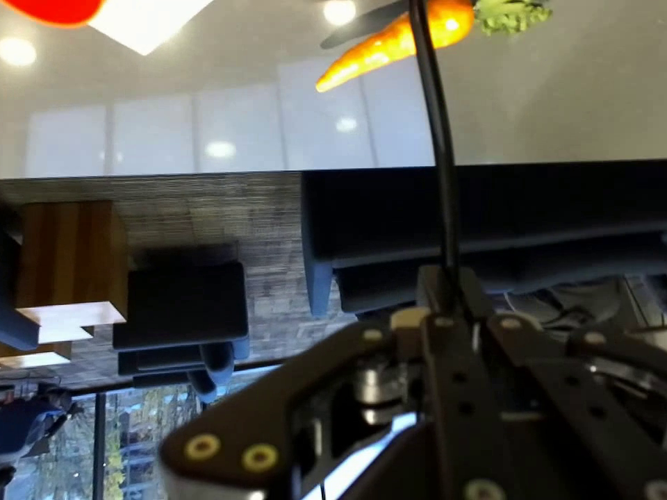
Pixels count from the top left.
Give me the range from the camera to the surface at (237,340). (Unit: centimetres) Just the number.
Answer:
293.8
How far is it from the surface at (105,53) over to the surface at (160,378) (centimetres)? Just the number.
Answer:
393.9
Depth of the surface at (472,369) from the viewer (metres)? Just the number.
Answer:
0.100
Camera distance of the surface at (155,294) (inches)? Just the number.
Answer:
115.1
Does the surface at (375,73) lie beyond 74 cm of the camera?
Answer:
No.
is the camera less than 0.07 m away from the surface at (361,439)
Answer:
No.
